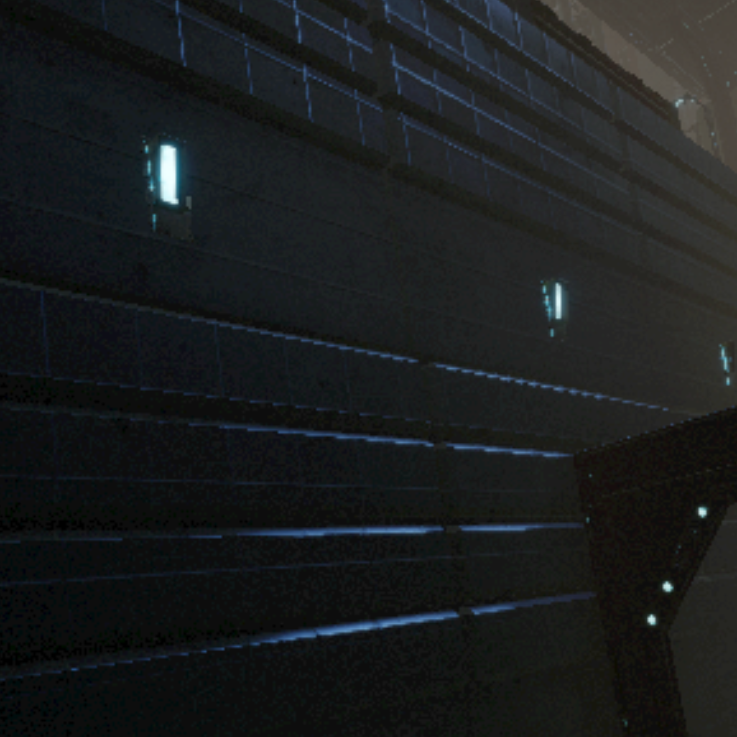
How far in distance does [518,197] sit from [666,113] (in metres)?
8.43

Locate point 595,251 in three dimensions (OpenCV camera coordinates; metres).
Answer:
(3.55, -1.73, 13.09)

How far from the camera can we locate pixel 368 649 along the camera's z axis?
7.35 meters

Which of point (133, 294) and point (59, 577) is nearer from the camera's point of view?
point (59, 577)

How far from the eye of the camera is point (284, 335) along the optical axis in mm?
8021

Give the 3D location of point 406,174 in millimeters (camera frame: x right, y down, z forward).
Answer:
(478, -2214, 10284)

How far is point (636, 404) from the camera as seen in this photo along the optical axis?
12.5 meters

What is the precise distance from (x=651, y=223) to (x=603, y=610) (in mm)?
7578

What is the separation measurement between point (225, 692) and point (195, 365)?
108 inches

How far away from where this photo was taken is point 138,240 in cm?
746

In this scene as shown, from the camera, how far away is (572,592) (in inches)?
402

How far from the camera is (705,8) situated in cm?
3154

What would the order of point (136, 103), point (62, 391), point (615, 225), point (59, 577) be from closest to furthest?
point (59, 577) < point (62, 391) < point (136, 103) < point (615, 225)

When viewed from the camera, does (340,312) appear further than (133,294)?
Yes

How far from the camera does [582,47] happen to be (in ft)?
54.2

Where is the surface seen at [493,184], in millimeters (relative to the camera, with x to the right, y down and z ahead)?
(1691, -2351, 11450)

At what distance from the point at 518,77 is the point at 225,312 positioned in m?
7.15

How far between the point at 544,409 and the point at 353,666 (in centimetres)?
480

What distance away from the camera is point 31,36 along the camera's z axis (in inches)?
293

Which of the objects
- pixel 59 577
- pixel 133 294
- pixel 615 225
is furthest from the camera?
pixel 615 225

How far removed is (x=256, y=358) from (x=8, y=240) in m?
2.17

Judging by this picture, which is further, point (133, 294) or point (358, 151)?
point (358, 151)

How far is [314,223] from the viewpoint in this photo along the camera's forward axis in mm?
9091
